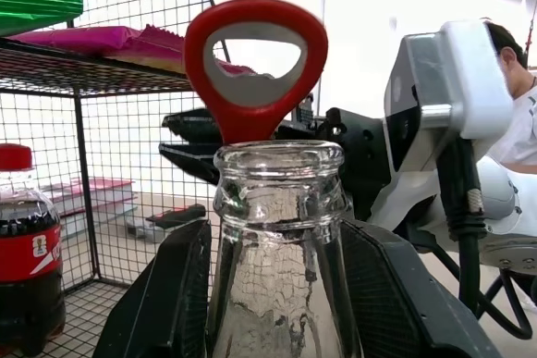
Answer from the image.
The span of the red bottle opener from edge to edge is 0.033 m.
